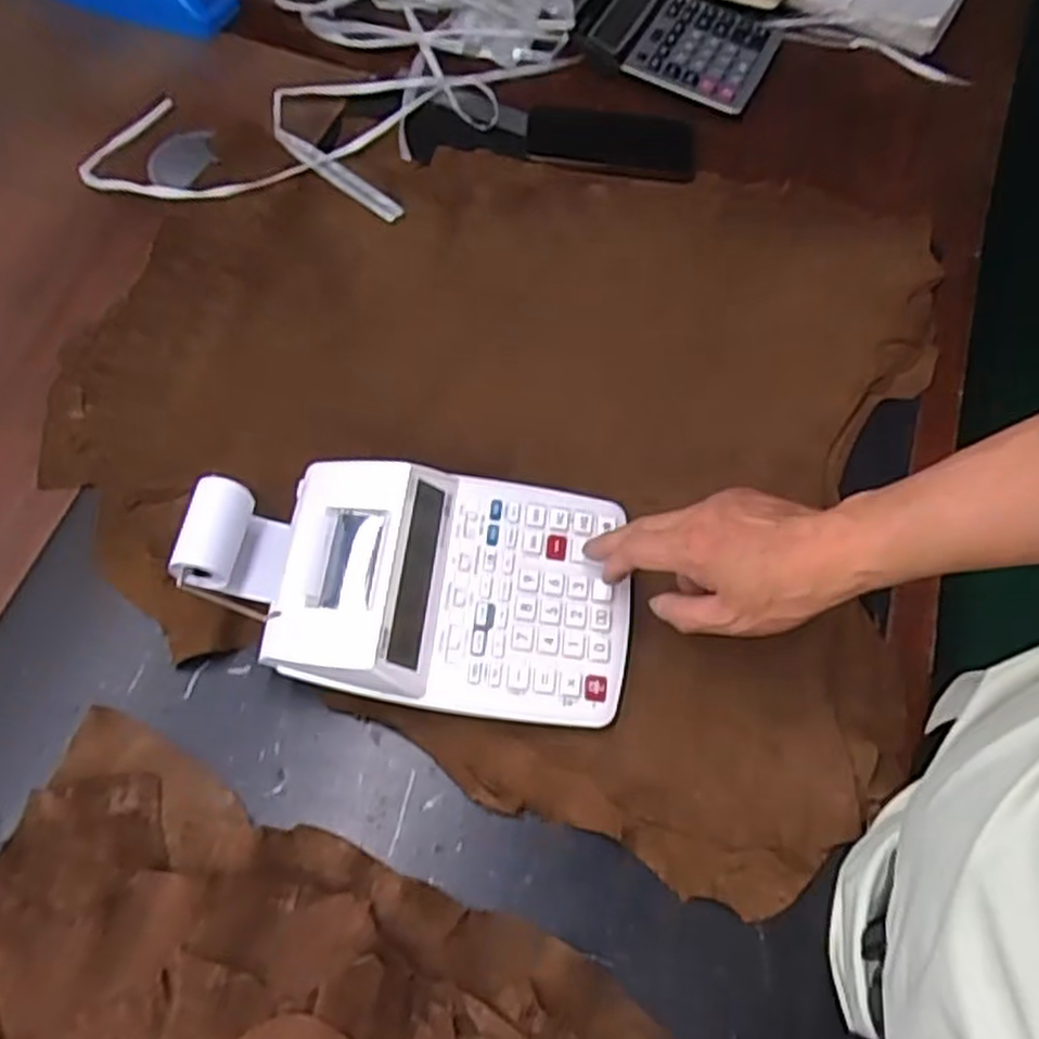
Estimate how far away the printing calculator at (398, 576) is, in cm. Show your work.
Opposite edges: (173, 544), (630, 628)
Real size ≈ 29.3 cm
Size in pixels = sqrt((630 - 173)^2 + (628 - 544)^2) = 465 px
Focal length ≈ 840 px
Depth = focal length * real size / size in pixels = 840 * 29.3 / 465 = 52.9 cm
